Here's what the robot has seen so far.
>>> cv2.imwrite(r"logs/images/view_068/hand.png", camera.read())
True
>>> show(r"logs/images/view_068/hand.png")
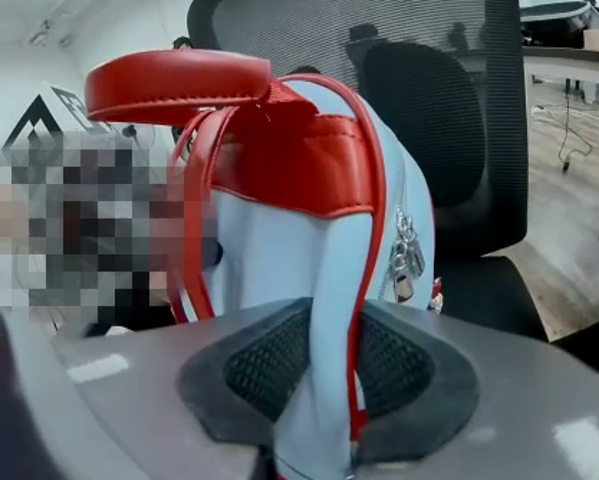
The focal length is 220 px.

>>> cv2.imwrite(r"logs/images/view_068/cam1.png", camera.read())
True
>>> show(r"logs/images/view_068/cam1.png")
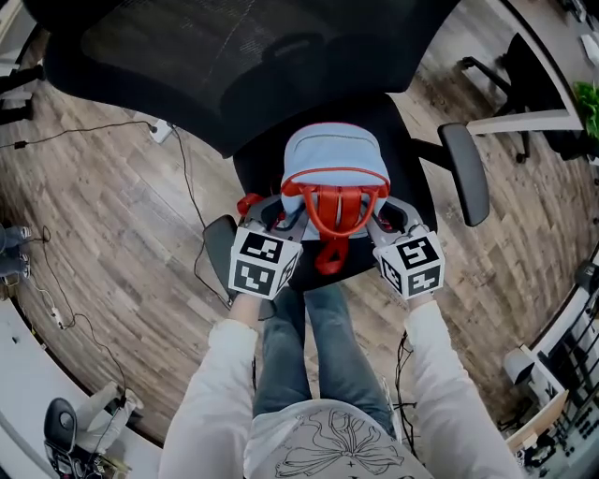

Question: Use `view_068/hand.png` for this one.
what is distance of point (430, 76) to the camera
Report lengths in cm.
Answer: The distance from the camera to point (430, 76) is 18.2 centimetres.

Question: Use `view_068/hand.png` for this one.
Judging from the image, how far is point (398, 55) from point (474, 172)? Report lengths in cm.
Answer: The straight-line distance between point (398, 55) and point (474, 172) is 18.7 centimetres.

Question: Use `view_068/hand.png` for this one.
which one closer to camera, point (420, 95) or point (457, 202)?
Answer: Weighing point (420, 95) against point (457, 202) for camera distance, the nearer is point (420, 95).

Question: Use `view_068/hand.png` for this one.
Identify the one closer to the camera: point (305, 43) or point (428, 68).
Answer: Of point (305, 43) and point (428, 68), nearest the camera position is point (428, 68).

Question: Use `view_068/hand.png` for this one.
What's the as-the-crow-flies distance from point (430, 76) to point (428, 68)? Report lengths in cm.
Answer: Between point (430, 76) and point (428, 68), the distance is 1.1 centimetres.

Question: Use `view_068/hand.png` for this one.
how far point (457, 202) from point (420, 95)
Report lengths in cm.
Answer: From point (457, 202) to point (420, 95) it is 16.7 centimetres.

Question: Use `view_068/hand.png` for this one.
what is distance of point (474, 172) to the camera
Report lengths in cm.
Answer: Measured from the camera, point (474, 172) is 22.5 centimetres away.

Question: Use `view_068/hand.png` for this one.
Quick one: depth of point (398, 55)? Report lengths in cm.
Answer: The distance from the camera to point (398, 55) is 18.5 centimetres.

